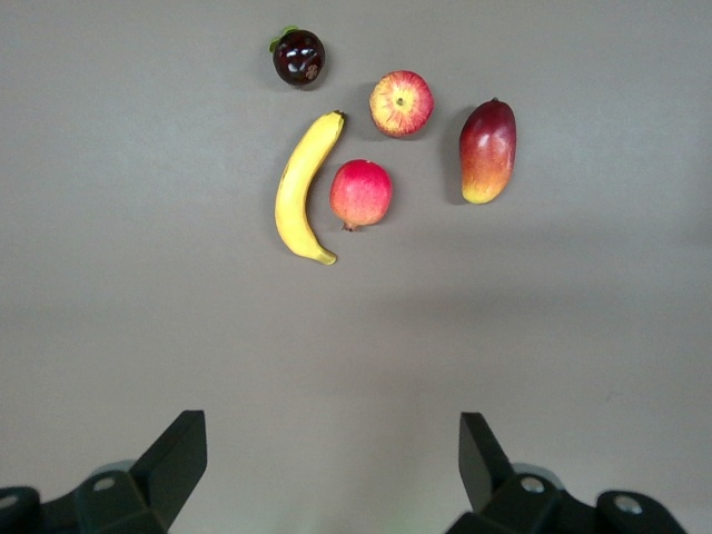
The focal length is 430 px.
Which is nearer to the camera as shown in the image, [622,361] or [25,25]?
[25,25]

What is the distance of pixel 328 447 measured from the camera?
2.094ft

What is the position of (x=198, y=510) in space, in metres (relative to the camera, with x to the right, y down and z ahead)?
(-0.247, 0.365, 0.655)

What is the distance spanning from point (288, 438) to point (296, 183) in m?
0.37

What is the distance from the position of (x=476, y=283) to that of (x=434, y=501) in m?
0.35

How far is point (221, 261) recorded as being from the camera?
1.905 ft

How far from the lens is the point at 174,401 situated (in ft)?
2.03

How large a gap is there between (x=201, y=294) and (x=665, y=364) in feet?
2.20

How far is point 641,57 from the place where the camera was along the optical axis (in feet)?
1.76

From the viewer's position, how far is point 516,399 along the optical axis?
62.8 centimetres

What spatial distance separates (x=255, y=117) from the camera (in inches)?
21.46

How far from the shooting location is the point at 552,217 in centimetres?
57.6

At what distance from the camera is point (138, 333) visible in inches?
23.55

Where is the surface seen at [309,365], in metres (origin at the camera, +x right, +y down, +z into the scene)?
(-0.071, 0.133, 0.612)

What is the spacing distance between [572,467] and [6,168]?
35.33 inches

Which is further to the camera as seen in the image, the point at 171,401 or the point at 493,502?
the point at 171,401

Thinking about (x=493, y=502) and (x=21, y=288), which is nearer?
(x=493, y=502)

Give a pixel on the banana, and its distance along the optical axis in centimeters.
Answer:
[303,187], 53.1 centimeters
